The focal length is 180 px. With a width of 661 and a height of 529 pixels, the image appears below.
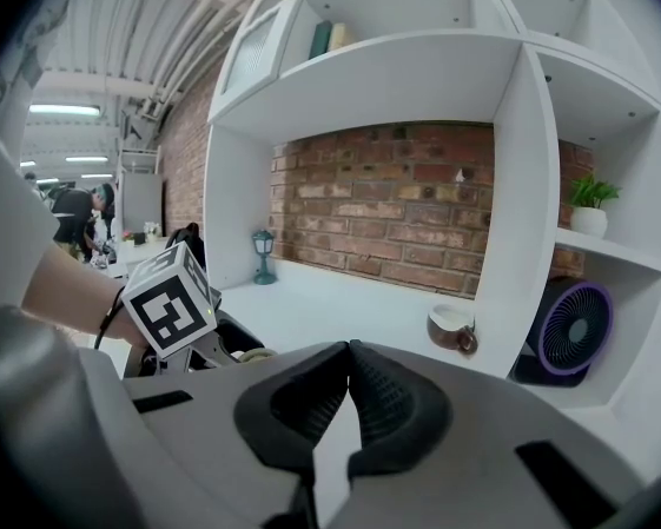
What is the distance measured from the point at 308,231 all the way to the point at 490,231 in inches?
22.91

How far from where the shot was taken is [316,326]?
0.42 meters

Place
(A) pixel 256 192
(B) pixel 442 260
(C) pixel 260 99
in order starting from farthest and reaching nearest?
1. (A) pixel 256 192
2. (B) pixel 442 260
3. (C) pixel 260 99

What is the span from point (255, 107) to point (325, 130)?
217 millimetres

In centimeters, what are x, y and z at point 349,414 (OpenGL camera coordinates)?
(2.2, -21.0, -21.1)

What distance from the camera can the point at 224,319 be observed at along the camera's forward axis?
9.25 inches

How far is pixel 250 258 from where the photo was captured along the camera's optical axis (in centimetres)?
65.0

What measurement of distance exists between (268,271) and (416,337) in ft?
1.82

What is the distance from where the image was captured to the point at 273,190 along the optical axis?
0.74 metres

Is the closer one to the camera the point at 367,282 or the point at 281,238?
the point at 367,282

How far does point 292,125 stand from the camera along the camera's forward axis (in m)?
0.44

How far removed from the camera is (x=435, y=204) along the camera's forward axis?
1.409ft

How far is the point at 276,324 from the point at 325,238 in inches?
13.60

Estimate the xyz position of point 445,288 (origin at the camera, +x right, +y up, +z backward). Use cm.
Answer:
(33.4, -7.3, -45.8)

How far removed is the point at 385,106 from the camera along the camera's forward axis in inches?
12.19

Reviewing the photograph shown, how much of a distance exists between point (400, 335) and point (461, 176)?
447 mm

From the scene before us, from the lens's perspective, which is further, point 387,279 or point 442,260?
point 387,279

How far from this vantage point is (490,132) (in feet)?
0.98

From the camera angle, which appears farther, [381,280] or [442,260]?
[381,280]

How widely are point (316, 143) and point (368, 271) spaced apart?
0.51 metres

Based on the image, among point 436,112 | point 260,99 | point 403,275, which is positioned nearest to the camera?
point 436,112

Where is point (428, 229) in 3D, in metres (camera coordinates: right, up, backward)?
(0.277, 0.099, -0.454)

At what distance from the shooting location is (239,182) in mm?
538
